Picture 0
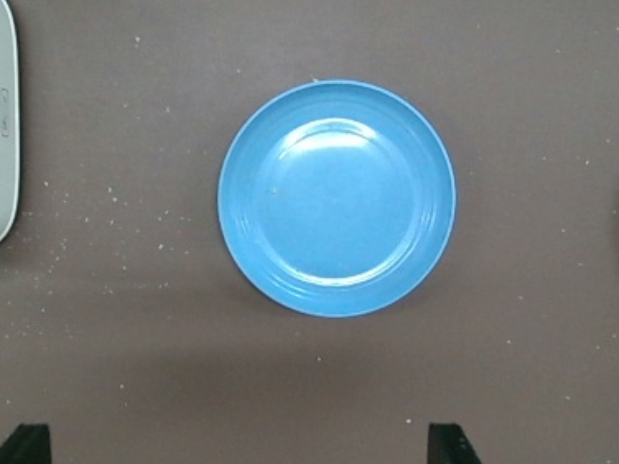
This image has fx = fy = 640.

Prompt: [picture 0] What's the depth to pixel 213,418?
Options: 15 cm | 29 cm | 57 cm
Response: 57 cm

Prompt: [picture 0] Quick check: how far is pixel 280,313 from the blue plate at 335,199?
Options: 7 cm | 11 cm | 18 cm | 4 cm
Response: 11 cm

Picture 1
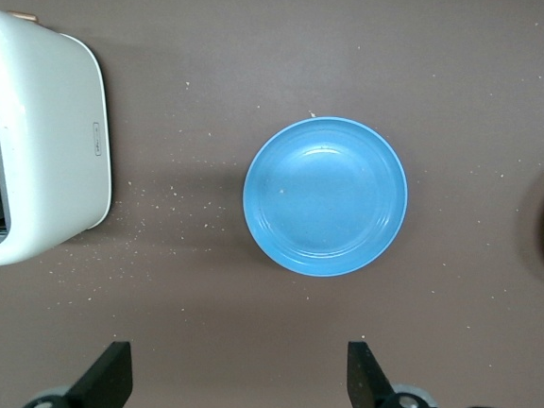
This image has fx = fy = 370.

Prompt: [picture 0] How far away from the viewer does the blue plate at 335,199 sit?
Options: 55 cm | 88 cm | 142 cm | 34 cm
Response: 55 cm

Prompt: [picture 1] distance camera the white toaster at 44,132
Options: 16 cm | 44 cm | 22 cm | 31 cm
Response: 31 cm

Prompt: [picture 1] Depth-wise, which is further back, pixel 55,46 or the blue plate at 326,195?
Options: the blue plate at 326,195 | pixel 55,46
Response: the blue plate at 326,195

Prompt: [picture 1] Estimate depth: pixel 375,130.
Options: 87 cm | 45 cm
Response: 45 cm

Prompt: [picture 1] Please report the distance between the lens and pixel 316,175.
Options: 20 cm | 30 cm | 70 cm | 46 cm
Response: 46 cm

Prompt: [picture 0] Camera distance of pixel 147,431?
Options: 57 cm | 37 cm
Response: 57 cm

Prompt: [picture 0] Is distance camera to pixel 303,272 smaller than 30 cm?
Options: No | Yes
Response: No

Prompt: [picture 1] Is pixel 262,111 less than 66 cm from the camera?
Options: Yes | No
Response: Yes

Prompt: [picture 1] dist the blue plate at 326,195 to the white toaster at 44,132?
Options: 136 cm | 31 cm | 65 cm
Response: 31 cm

